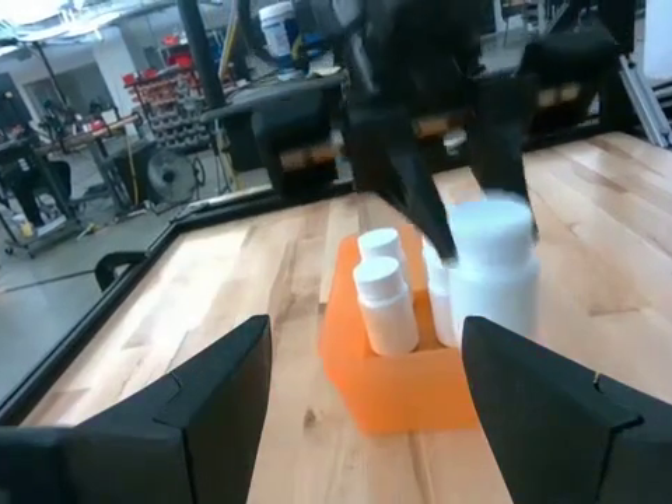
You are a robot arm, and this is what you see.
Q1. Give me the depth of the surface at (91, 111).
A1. 3949 millimetres

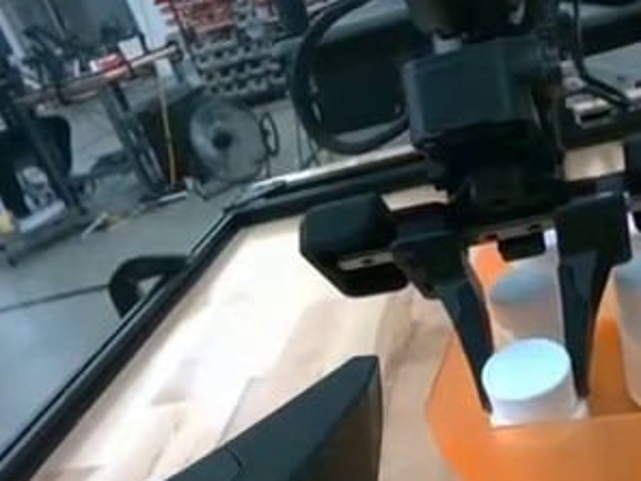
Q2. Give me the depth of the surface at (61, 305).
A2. 3291 millimetres

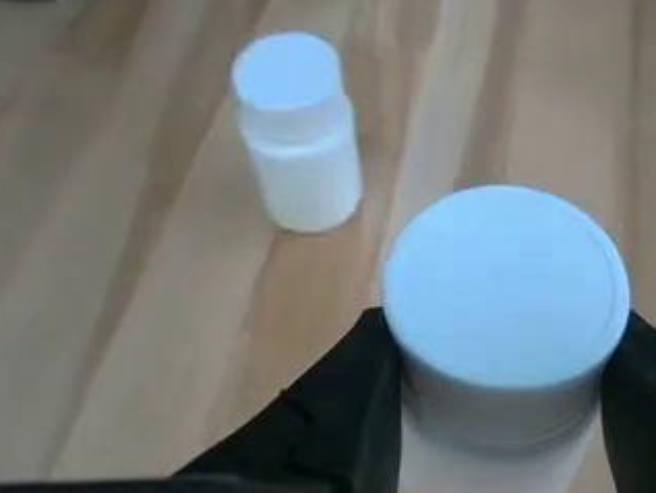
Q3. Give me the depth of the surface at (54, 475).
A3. 235 millimetres

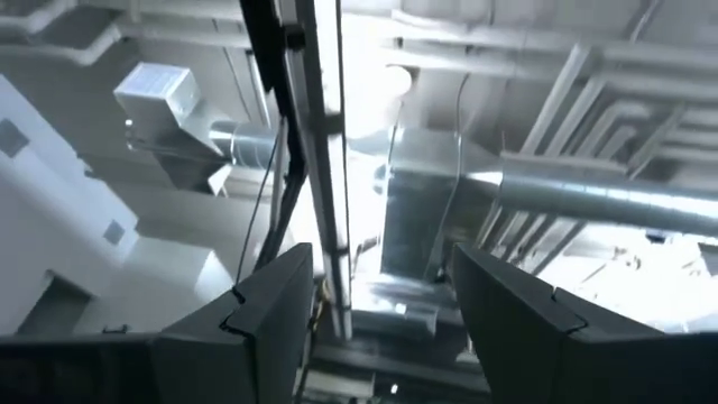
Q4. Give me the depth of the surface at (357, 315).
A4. 4432 millimetres

